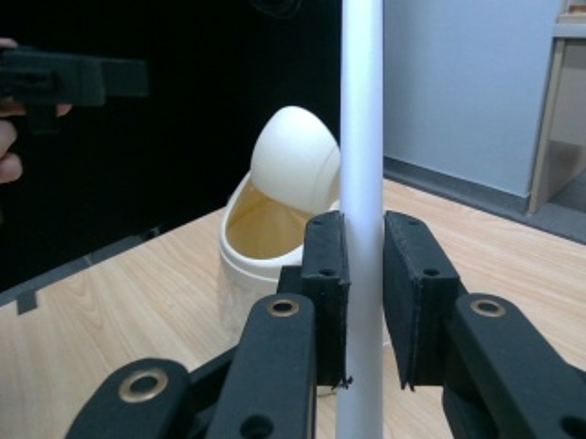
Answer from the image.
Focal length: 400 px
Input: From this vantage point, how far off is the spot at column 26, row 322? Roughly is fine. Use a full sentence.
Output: The spot at column 26, row 322 is at a depth of 49 cm.
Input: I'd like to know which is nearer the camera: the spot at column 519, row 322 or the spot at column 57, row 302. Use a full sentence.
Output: When the spot at column 519, row 322 and the spot at column 57, row 302 are compared by distance to the camera, the closer is the spot at column 519, row 322.
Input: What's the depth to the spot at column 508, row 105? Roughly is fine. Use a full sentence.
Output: From where the picture was taken, the spot at column 508, row 105 is about 141 cm away.
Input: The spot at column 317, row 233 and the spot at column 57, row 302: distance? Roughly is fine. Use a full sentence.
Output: In the real scene, the spot at column 317, row 233 and the spot at column 57, row 302 are separated by 52 cm, point to point.
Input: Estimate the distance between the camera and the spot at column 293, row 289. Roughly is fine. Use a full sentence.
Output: The depth of the spot at column 293, row 289 is 9 cm.
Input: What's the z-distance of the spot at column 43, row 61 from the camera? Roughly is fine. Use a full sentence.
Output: From the viewpoint of this photo, the spot at column 43, row 61 is 20 cm away.
